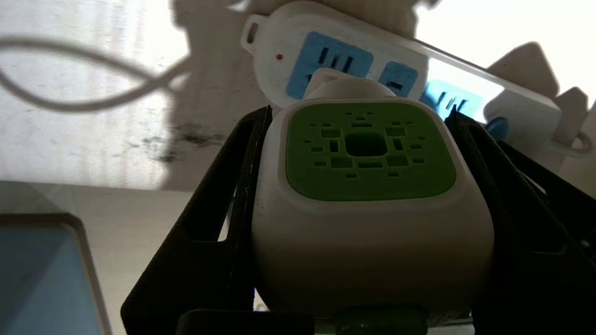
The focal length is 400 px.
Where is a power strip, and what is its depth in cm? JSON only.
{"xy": [307, 38], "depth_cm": 18.9}
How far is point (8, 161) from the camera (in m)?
0.227
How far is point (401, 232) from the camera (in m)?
0.071
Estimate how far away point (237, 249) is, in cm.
7.5
